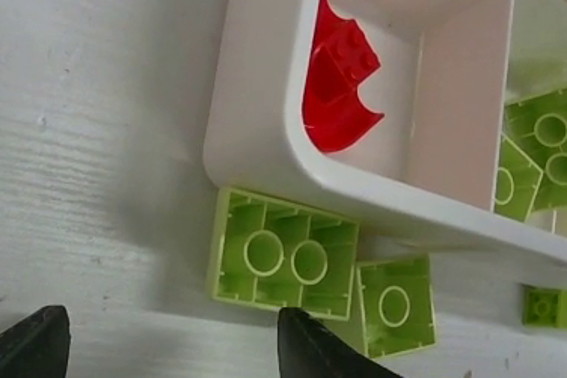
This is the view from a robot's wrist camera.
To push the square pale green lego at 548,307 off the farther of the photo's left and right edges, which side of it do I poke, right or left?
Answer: right
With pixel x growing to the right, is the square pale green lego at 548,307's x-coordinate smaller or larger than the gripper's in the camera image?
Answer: larger
